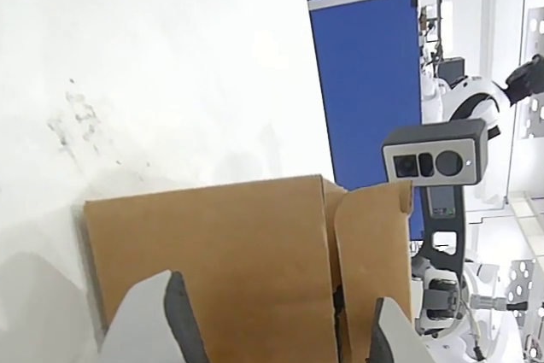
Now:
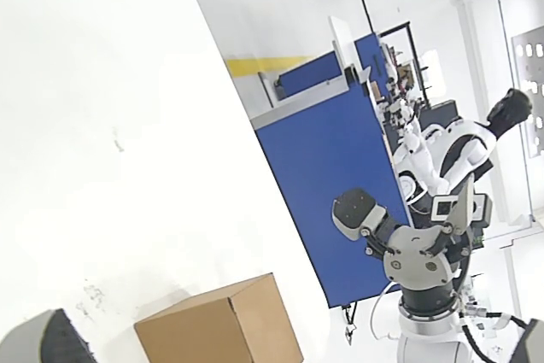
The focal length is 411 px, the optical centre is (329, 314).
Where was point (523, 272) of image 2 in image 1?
[485, 252]
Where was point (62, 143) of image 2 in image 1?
out of view
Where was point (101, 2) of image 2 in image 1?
out of view
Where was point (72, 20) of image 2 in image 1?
out of view
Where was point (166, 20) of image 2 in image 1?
out of view
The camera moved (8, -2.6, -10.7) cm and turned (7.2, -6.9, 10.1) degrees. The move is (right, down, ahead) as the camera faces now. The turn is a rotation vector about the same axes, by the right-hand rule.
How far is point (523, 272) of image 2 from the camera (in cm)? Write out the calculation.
Same point in image 1: (485, 252)
Lens distortion: small
With the camera's turn undone = (485, 252) rotated by (-7.2, 6.9, -10.1) degrees = (532, 270)
Disparity in x = 532 - 523 = 9 px, too small to triangulate
Depth ≈ 685.0 cm
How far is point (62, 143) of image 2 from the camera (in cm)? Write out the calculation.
Same point in image 1: out of view, so can't triangulate
Depth ≈ 26.6 cm
